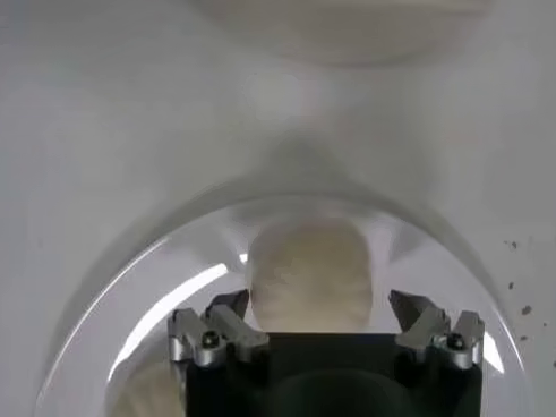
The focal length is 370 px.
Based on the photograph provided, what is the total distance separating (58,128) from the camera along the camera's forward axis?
0.852ft

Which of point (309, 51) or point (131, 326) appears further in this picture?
point (309, 51)

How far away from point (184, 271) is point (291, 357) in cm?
11.3

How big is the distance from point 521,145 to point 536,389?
0.602ft

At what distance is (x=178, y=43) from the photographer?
27.0 centimetres

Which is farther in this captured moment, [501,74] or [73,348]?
[501,74]

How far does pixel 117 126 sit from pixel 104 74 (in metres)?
0.038

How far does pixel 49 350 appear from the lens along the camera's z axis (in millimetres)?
245

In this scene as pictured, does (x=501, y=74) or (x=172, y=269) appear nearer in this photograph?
(x=172, y=269)

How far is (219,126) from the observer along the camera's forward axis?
26.5cm

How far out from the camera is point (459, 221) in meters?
0.268

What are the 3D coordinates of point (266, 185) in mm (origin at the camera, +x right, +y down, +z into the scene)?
(-8, -16, 262)

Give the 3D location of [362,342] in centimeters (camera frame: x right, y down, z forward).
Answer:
(3.6, 5.7, 15.5)

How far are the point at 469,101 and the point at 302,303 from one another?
199mm

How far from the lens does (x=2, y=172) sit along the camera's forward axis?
0.255 metres

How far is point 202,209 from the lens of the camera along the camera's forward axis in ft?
0.848

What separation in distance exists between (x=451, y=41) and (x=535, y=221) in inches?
6.09

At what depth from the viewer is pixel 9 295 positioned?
247 mm

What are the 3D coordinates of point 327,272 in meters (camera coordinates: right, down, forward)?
(0.033, 0.042, 0.243)

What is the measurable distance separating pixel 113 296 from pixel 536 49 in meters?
0.366

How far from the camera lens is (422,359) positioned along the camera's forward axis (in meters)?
0.143
